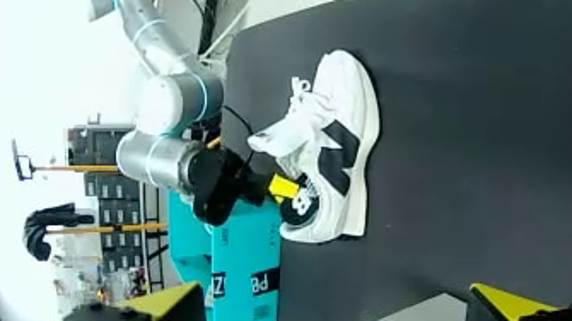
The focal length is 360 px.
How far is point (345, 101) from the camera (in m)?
0.494
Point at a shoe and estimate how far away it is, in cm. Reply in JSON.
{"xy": [325, 139], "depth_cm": 49.6}
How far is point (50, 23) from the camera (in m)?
2.287
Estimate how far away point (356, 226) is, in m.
0.539
